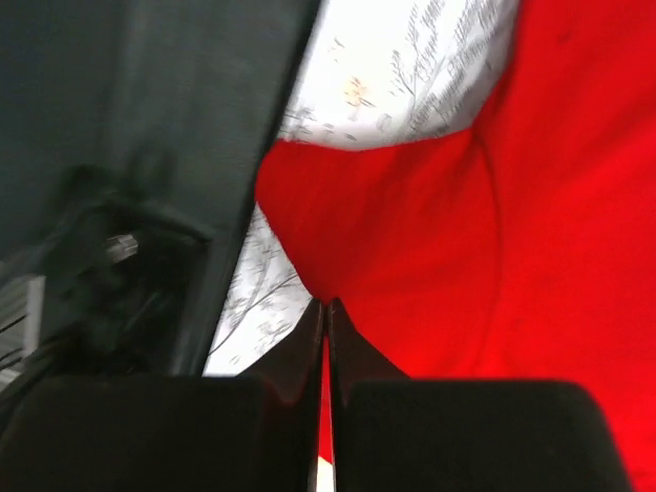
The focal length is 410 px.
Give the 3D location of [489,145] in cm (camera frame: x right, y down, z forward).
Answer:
(6.4, -4.0, 16.2)

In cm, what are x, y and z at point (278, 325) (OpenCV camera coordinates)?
(-2.4, 3.9, 20.3)

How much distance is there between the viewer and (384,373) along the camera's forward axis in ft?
0.265

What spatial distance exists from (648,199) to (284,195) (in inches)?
5.92

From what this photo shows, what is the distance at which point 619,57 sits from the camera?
0.149 m

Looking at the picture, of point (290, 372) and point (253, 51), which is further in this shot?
point (253, 51)

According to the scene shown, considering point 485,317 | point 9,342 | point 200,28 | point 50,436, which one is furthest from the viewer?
point 9,342

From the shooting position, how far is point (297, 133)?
169mm

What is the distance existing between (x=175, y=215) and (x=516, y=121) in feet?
0.483

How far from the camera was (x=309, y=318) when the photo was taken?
12.0 centimetres

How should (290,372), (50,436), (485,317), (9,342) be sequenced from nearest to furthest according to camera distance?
(50,436) → (290,372) → (485,317) → (9,342)

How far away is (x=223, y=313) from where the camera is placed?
0.203 metres

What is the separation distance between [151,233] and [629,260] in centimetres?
21.3

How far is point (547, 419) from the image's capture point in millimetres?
31

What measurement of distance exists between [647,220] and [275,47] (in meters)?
0.168

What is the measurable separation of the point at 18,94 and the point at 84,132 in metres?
0.028

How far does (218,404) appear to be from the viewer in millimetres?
32

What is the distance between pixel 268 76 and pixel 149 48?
1.83 inches

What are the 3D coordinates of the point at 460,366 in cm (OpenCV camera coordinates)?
(6.3, 5.8, 19.6)

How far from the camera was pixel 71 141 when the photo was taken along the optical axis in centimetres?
17.3

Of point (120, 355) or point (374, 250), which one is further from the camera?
point (120, 355)

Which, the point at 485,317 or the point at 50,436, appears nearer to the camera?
the point at 50,436

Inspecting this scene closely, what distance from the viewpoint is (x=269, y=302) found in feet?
0.652
